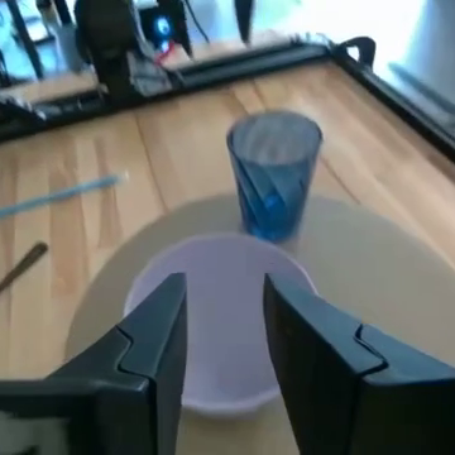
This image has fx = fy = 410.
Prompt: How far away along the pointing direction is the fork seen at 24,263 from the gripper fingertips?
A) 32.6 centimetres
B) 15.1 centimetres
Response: A) 32.6 centimetres

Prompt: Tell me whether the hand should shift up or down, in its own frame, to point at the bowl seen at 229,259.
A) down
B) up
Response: A) down

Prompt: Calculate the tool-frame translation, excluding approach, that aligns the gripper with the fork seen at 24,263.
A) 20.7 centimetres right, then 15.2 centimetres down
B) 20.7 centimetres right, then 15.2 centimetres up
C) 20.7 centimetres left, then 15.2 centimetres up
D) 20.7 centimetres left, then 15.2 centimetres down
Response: D) 20.7 centimetres left, then 15.2 centimetres down

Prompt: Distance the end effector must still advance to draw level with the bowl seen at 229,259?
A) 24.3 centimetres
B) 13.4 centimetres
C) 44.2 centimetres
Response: A) 24.3 centimetres

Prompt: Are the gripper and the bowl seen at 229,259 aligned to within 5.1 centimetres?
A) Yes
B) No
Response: B) No

